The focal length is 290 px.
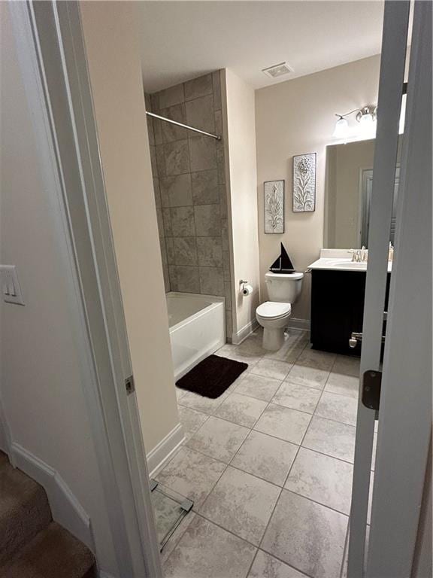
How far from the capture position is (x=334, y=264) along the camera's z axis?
2664mm

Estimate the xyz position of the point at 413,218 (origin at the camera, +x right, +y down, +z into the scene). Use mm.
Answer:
(296, -106, 440)

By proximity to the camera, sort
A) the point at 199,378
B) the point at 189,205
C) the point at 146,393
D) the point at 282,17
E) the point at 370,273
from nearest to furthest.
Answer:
the point at 370,273
the point at 146,393
the point at 282,17
the point at 199,378
the point at 189,205

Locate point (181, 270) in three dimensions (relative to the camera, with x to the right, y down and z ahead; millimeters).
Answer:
(-389, -205, 3244)

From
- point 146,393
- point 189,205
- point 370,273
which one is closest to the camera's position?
point 370,273

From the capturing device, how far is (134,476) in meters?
0.93

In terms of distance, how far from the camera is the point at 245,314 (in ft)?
10.5

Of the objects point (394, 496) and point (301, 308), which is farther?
point (301, 308)

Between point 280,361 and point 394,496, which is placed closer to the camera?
point 394,496

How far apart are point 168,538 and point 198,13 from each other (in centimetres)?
277

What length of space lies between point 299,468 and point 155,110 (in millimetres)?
3227

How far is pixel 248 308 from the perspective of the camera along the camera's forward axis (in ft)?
10.7

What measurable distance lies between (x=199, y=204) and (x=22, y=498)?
2482 millimetres

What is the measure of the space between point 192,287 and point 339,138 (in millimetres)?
2015

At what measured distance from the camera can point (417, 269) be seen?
450 mm

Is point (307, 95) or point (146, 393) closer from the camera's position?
point (146, 393)

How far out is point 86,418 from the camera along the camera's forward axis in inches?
35.2

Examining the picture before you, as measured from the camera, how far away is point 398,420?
0.52 meters

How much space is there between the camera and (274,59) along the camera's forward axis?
233 cm

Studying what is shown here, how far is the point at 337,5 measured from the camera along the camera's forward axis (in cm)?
175

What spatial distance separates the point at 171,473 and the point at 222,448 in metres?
0.32

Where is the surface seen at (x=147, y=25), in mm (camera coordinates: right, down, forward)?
(-429, -1643, 1819)

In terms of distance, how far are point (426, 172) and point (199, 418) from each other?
1956mm
